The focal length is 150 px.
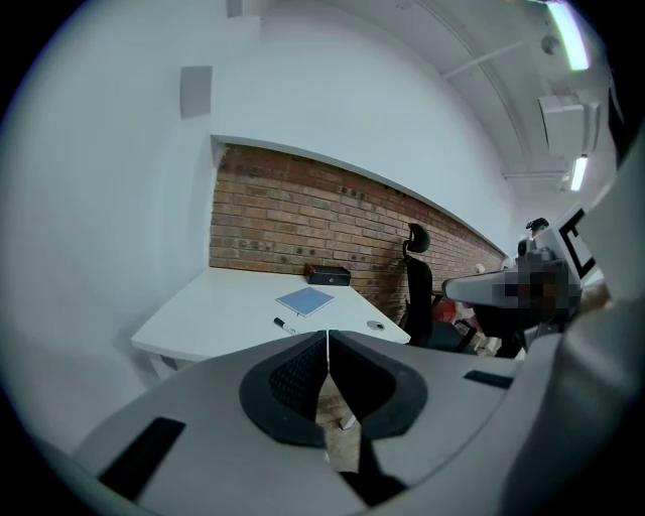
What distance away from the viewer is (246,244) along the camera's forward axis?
2.577 ft

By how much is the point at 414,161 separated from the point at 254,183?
1041 mm

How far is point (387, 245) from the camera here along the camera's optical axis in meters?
1.095

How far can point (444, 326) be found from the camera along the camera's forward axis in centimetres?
101.8

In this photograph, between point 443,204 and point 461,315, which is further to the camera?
point 461,315

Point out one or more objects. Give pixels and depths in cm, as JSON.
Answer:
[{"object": "notebook", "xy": [306, 299], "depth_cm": 61.5}]

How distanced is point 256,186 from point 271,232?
0.263 metres

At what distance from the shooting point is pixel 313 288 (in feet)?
2.460

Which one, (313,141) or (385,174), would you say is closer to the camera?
(313,141)

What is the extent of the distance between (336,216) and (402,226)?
575 mm

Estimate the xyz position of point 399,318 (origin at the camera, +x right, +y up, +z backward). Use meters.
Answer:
(0.721, -0.602, -1.327)

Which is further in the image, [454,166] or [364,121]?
[454,166]

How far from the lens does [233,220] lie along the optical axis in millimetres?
739

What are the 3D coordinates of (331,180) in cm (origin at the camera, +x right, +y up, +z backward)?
(3.8, 46.0, -86.8)

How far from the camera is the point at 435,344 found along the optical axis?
0.807m

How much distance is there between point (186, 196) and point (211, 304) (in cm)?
44.2

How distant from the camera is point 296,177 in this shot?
0.801 metres

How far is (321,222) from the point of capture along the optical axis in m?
0.902
